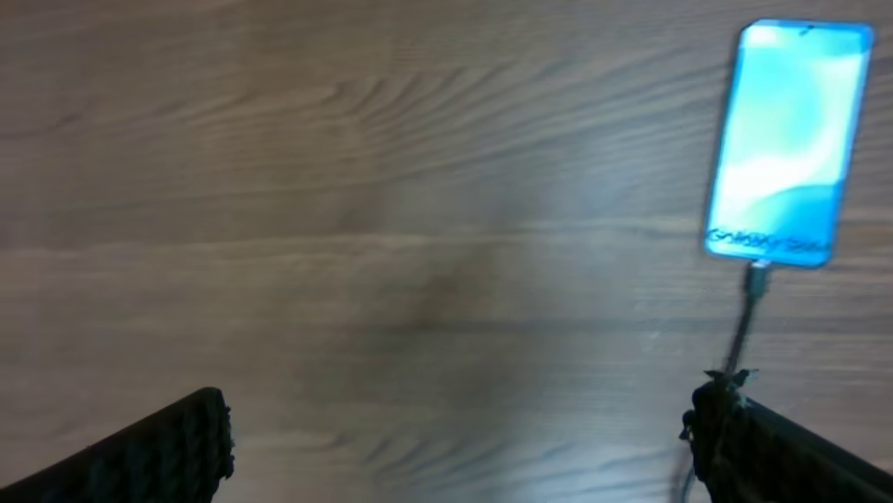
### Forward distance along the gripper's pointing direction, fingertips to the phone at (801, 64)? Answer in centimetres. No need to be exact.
25 cm

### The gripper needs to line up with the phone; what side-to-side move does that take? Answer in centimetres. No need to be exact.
Right by 23 cm

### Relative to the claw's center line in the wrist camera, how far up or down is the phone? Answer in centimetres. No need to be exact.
Up by 5 cm

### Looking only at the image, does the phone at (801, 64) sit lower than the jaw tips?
No

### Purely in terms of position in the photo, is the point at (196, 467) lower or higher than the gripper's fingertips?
Lower

